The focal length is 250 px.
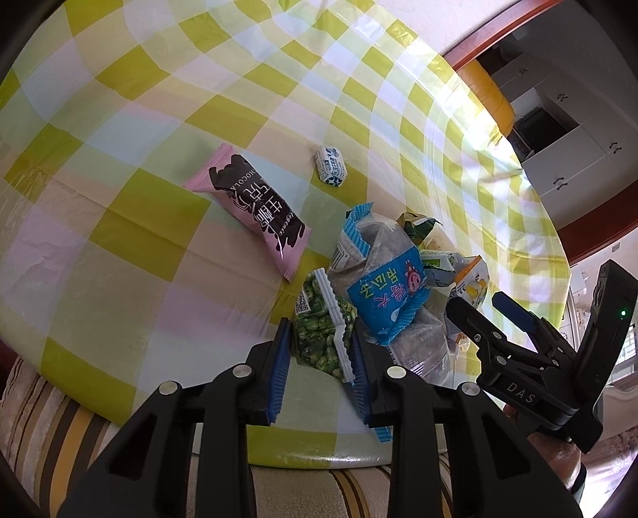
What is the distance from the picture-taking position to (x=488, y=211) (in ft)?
1.361

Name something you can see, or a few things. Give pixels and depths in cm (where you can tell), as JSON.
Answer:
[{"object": "clear green-pea packet", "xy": [323, 330]}, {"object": "checked worktop", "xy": [119, 207], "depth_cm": 10.0}]

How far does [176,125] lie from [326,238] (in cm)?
14.3

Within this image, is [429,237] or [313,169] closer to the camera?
[313,169]

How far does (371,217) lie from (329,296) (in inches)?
2.64

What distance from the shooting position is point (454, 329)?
0.175 m

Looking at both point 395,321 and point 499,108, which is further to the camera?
point 499,108

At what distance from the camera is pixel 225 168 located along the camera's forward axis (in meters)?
0.120

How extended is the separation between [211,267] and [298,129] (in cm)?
16.0

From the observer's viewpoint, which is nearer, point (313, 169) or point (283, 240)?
point (283, 240)

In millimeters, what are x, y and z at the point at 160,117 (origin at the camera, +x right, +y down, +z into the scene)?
(-119, -110, 130)

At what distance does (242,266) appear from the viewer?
0.132 meters

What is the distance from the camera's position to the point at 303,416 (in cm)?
11.7

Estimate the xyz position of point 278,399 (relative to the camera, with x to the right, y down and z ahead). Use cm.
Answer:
(-1.4, 4.6, 7.5)

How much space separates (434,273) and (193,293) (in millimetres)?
156

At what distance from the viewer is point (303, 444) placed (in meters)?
0.110

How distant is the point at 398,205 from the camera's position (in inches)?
9.76

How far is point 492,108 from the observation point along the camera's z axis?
2.989ft
